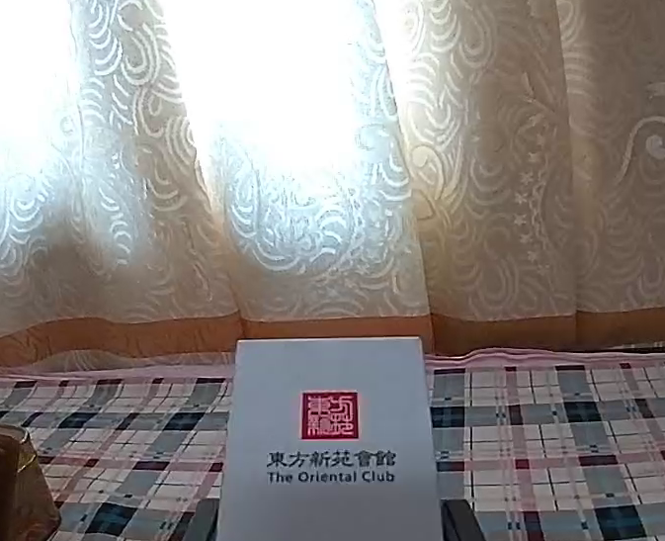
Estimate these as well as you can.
Input: In terms of distance to the camera, which is greater: pixel x=323, y=379 or pixel x=662, y=103?
Output: Pixel x=662, y=103 sits farther back.
Input: depth from camera for pixel x=378, y=300
Output: It's roughly 44.0 cm from the lens.
Input: what depth is pixel x=176, y=328 at
Output: Approximately 46.7 cm.
Input: what is distance of pixel x=33, y=532 to the camera
Output: The camera is 25.1 cm from pixel x=33, y=532.
Input: What's the range from the camera to pixel x=318, y=4?
Output: It's roughly 38.0 cm from the lens.
Input: how far between pixel x=176, y=328 and pixel x=33, y=532
Output: Looks like 23.1 cm.
Input: Quick sanity check: pixel x=540, y=118 more than 20 cm out from the camera?
Output: Yes.
Input: Distance of pixel x=662, y=103 relative to pixel x=540, y=118?
Output: Roughly 8.9 cm.
